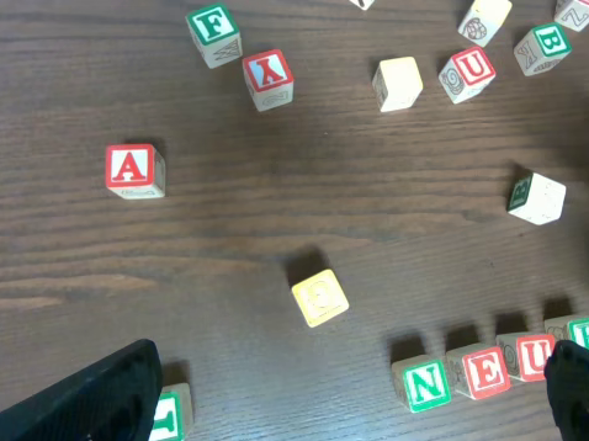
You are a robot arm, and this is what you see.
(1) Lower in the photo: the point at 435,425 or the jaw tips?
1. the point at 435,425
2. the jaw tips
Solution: 1
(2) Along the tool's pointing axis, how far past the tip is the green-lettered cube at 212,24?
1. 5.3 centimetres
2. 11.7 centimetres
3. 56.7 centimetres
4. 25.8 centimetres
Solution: 4
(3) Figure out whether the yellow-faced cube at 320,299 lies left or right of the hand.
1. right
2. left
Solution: 2
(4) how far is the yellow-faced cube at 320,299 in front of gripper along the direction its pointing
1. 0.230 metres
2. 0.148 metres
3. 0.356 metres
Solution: 2
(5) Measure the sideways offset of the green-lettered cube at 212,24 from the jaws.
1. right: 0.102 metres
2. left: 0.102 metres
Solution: 2
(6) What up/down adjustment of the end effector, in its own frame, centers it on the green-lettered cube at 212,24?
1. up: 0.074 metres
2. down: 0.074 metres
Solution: 1
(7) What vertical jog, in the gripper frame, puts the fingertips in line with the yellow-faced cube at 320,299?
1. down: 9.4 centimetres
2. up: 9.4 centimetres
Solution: 1
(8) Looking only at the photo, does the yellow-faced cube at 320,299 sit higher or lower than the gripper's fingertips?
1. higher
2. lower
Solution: 1
